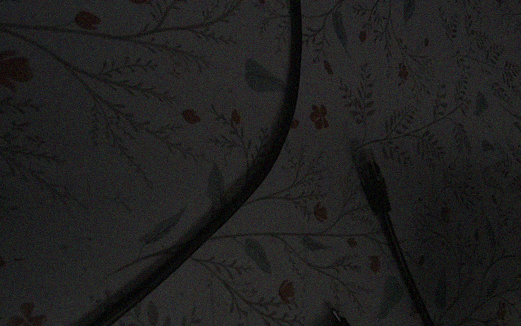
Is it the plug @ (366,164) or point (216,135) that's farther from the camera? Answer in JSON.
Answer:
{"result": "plug @ (366,164)"}
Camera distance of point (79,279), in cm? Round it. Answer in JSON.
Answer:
{"result_cm": 17}
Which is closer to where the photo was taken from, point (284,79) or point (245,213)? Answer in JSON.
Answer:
{"result": "point (245,213)"}
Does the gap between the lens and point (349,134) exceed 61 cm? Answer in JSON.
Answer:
{"result": false}
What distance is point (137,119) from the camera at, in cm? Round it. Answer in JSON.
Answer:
{"result_cm": 20}
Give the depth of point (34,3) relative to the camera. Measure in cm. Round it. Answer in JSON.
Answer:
{"result_cm": 19}
